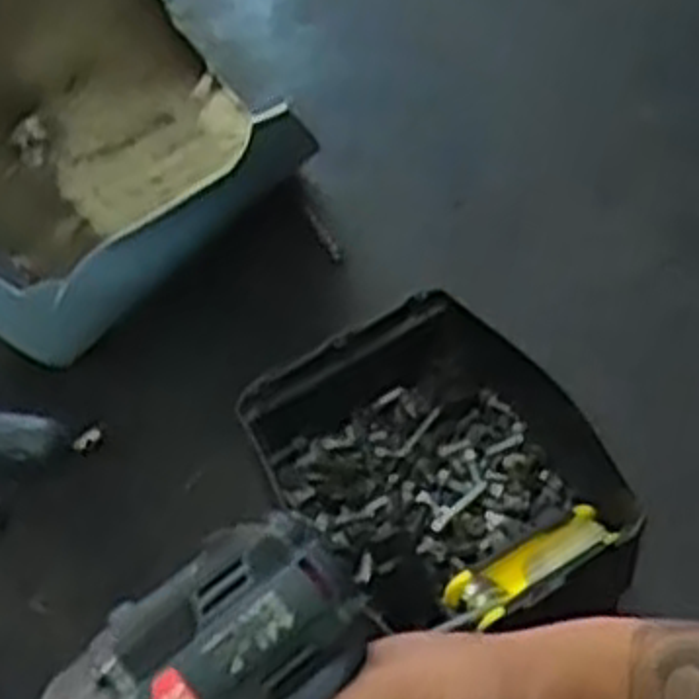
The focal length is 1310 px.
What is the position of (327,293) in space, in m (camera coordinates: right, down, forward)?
(-0.017, -0.043, 1.023)

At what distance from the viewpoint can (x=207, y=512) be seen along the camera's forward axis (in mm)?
954

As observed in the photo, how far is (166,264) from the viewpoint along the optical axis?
0.94 m

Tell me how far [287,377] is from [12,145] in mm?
377

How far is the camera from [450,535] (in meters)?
0.81

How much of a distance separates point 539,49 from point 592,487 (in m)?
0.57

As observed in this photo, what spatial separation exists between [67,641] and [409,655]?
0.51m

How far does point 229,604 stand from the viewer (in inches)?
17.10

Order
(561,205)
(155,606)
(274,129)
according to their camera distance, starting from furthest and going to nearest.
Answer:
(561,205) > (274,129) > (155,606)

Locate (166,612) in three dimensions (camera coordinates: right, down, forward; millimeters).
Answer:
(-61, 87, 434)

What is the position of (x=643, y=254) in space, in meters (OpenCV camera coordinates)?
(0.240, -0.077, 1.058)

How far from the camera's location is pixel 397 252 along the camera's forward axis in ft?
3.67

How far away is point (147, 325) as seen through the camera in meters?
0.95

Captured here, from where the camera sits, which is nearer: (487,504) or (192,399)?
(487,504)

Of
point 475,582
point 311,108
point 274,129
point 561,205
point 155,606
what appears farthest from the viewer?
point 311,108

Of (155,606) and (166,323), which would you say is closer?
(155,606)

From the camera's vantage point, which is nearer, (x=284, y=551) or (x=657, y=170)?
(x=284, y=551)

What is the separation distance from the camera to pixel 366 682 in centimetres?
43.5

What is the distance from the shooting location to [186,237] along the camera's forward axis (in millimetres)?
932

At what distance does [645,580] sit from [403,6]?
0.67 meters

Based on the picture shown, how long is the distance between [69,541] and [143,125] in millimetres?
360

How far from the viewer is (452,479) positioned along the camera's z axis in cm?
83.3

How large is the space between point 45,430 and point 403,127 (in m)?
0.53
